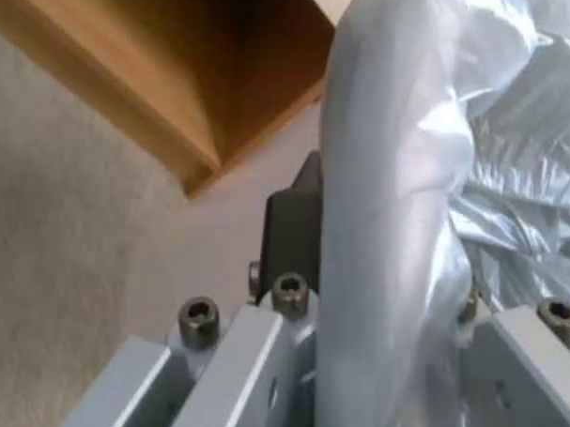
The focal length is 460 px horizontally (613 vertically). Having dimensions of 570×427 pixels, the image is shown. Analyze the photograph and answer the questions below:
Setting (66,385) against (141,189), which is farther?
(141,189)

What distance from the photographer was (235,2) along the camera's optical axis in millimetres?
680

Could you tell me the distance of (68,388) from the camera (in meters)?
0.431

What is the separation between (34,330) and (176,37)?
0.292 m

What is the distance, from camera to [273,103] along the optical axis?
0.518 m

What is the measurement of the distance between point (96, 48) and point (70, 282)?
176 millimetres

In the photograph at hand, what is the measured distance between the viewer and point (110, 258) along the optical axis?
0.496 metres

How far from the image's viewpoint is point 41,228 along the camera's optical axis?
451mm

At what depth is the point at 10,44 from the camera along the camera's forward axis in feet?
1.550

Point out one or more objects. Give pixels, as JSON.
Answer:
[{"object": "garbage bag", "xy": [569, 158]}]

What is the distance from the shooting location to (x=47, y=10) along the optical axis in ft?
1.440

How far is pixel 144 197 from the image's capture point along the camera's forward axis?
0.549 meters

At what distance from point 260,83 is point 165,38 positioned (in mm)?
119

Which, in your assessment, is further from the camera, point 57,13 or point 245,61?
point 245,61

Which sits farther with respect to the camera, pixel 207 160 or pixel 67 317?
pixel 207 160

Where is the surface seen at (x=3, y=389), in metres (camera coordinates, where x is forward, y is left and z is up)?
(0.394, 0.230, -0.108)

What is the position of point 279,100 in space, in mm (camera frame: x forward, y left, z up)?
(511, 6, 94)

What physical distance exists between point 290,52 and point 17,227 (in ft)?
1.019
